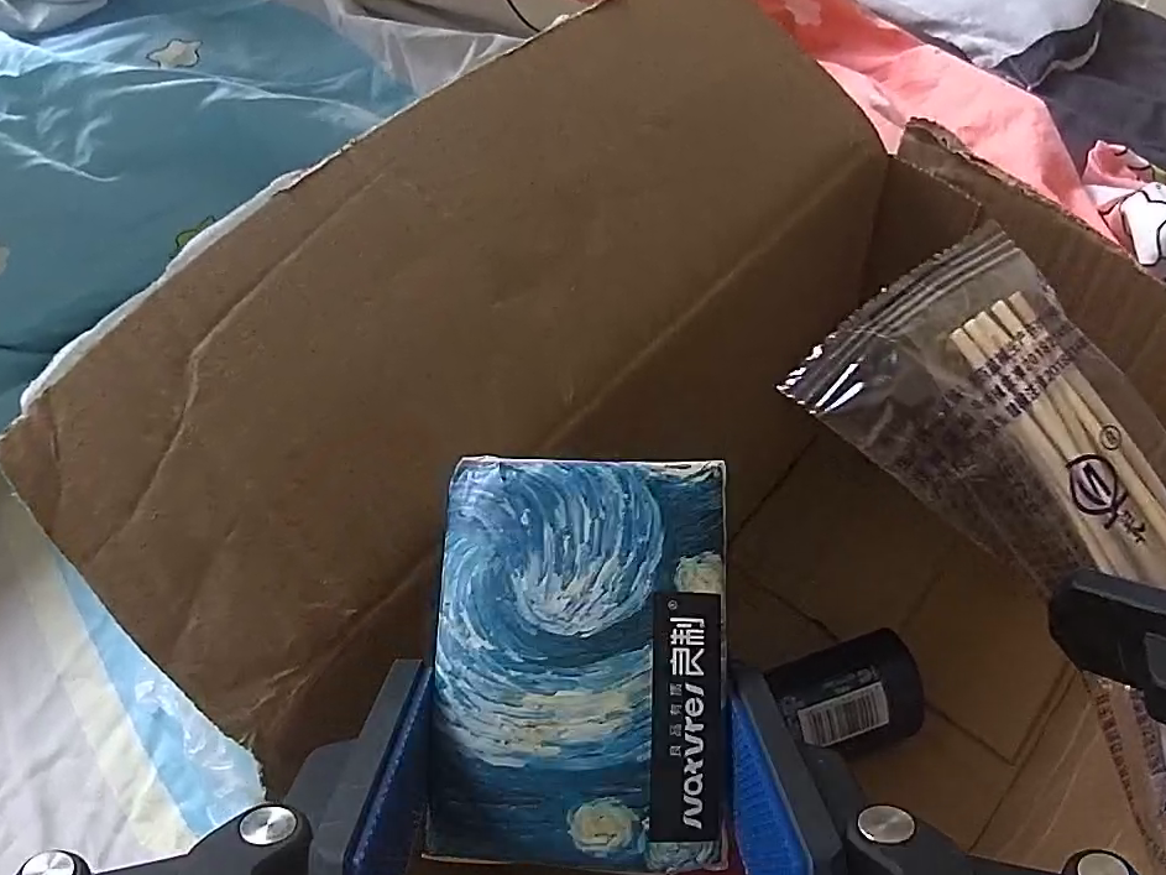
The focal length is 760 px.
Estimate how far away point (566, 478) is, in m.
0.120
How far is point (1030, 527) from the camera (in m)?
0.107
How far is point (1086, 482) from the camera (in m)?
0.103
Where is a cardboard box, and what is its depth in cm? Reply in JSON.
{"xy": [585, 253], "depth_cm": 16.4}
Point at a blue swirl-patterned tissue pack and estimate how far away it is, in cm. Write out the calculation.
Location: (578, 733)
Endpoints: (574, 866), (588, 462)
Apparent size = √((588 - 574)² + (866 - 462)²) = 404 px
Actual size ≈ 6.2 cm
Distance = focal length · actual size / apparent size = 760 · 6.2 / 404 = 11.7 cm
